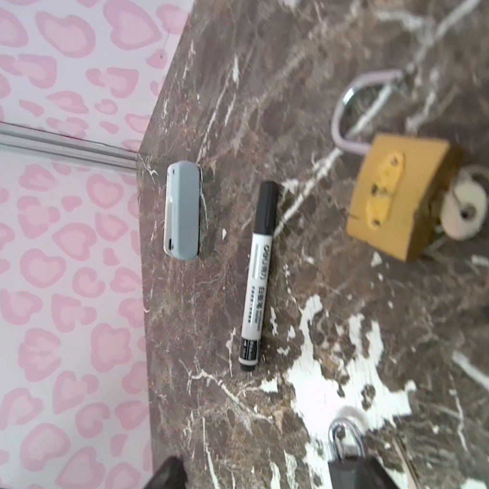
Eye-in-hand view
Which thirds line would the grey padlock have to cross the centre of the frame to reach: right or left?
left
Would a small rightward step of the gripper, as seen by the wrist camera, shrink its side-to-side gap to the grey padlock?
yes
